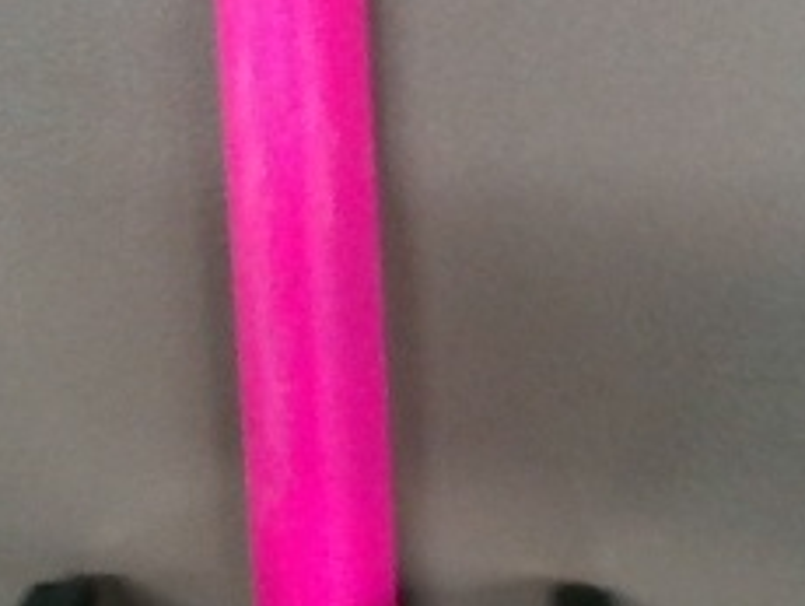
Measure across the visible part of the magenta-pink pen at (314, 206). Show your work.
Real span ≈ 1.5 cm
Endpoints: (229, 211), (376, 203)
Apparent span = √((376 − 229)² + (211 − 203)²) = 147 px
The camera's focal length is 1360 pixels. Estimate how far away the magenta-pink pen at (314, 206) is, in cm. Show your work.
Distance = focal length × real span / apparent span = 1360 × 1.5 / 147 = 13.9 cm
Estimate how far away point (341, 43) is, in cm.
13.9
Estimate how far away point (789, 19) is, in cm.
14.6
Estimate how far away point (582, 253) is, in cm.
15.0
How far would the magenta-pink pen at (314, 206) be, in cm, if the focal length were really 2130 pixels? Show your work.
Distance = focal length × real span / apparent span = 2130 × 1.5 / 147 = 21.7 cm
